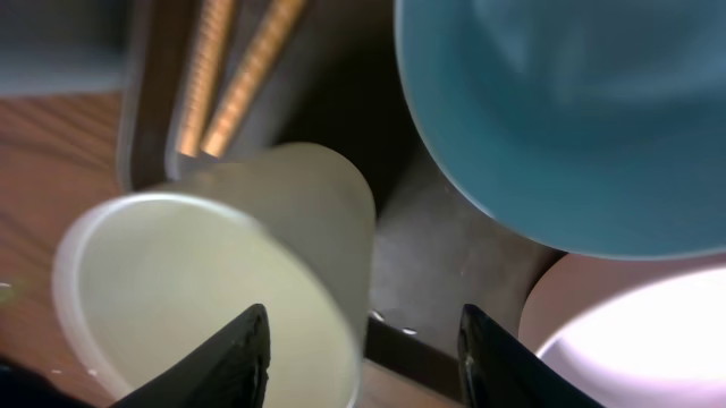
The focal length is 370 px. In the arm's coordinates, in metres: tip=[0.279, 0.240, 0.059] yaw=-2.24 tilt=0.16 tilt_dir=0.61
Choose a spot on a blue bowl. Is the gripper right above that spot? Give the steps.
Blue bowl: at (568, 108)
Going straight down, the gripper lands at: (359, 337)
Error right in the image ≈ 0.064 m
Error up in the image ≈ 0.050 m
Image right, in the arm's axes = (cos(yaw), sin(yaw)) = (cos(-2.24), sin(-2.24)) = (-0.620, -0.784)
Image up, in the arm's axes = (-sin(yaw), cos(yaw)) = (0.784, -0.620)
Move = error right × image right + error up × image up = 0.064 × (-0.620, -0.784) + 0.050 × (0.784, -0.620) = (0.000, -0.081) m
Target = tip + move = (0.279, 0.240) + (0.000, -0.081) = (0.279, 0.159) m
Distance to move = √(0.000² + (-0.081)²) = 0.081 m
Lined up (within 0.02 m)? 0.081 ≥ 0.02, so no
